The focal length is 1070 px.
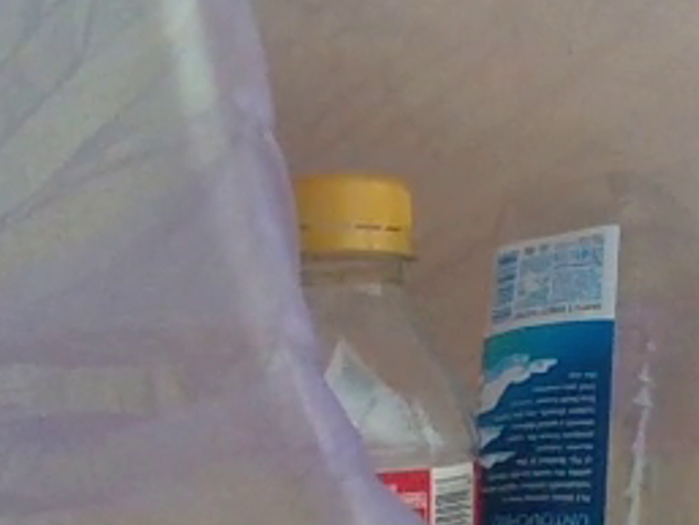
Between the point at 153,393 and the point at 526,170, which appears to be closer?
the point at 153,393

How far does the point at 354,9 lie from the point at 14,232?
216 millimetres

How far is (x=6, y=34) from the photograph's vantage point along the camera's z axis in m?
0.093

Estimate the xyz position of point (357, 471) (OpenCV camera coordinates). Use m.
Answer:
(0.001, 0.014, 0.071)

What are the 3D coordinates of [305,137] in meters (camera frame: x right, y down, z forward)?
(-0.012, -0.037, 0.319)

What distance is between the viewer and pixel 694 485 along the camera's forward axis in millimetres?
301

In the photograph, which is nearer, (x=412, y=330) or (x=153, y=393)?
(x=153, y=393)

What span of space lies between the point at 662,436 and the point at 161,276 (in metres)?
0.254

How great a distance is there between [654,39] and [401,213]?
9.4 cm

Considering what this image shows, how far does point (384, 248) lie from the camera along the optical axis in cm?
23.6

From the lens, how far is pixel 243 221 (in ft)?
0.248

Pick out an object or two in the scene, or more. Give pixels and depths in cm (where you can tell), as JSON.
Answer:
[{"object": "blue-labelled bottle", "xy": [558, 420]}, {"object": "yellow-capped bottle", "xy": [365, 379], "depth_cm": 23.7}]

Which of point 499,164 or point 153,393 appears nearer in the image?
point 153,393

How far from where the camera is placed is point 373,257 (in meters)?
0.238

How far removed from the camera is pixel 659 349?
1.007ft

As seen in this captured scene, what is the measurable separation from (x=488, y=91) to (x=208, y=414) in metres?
0.244

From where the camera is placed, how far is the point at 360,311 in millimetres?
242

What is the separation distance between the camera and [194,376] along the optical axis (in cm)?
7.6
